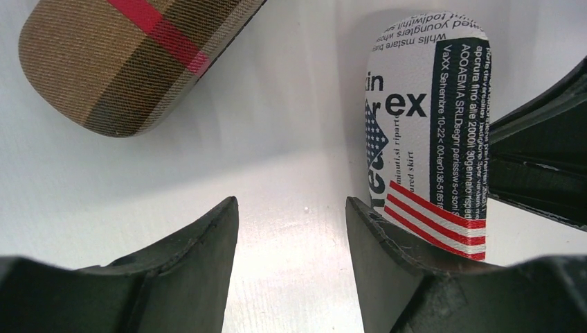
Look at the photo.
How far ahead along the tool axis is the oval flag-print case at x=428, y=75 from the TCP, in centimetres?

2.2 centimetres

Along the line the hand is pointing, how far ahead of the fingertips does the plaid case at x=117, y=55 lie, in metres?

0.026 metres

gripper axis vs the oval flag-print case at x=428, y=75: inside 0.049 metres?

no

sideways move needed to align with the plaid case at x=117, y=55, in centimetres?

6.7 centimetres left

